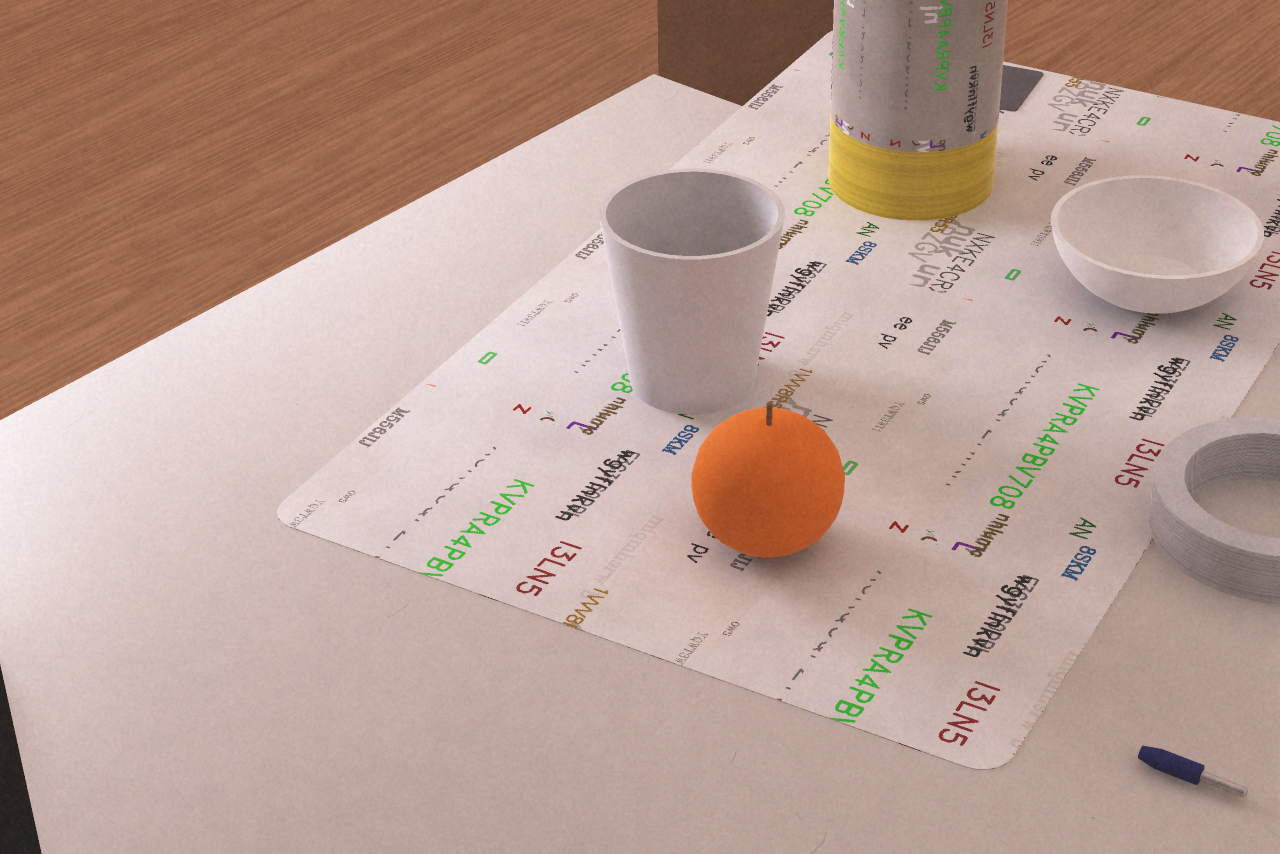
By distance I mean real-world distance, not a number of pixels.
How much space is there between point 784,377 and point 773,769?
268mm

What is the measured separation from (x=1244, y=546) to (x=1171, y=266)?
0.846ft

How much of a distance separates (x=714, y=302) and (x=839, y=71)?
22.6cm

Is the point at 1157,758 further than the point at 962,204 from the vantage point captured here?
No

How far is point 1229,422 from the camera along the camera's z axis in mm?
1028

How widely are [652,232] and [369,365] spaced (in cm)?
15.0

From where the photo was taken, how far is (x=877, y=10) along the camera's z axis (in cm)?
116.9

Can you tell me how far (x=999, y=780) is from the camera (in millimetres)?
879

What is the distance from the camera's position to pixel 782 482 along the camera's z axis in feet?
3.133

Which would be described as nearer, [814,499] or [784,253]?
[814,499]

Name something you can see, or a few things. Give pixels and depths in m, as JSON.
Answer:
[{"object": "plug", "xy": [1186, 769], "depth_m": 0.872}]

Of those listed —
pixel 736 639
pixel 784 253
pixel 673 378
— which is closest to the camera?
pixel 736 639

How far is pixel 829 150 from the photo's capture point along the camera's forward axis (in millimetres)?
1255

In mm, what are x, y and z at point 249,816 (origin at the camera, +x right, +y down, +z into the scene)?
(-144, 143, 869)

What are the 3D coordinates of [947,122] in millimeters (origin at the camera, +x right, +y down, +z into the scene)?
(156, -154, 1197)

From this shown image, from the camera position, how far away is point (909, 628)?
0.952 metres

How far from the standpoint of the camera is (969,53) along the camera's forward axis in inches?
46.44

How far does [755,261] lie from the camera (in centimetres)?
103.5
